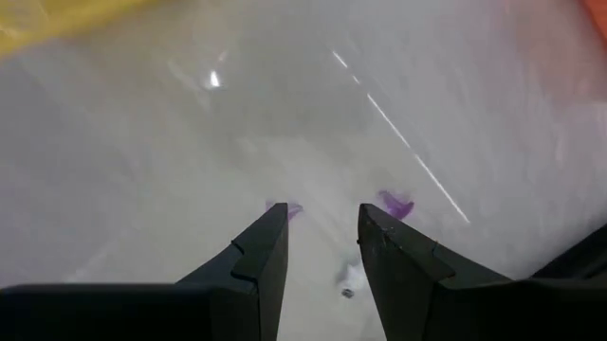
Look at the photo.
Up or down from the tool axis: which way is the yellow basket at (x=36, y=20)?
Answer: up
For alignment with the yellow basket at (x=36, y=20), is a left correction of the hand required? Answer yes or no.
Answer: yes
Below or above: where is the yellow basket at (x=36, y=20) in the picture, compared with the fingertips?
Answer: above
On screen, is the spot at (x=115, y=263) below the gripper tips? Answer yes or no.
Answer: yes
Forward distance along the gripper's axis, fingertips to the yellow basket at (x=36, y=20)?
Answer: 82 mm
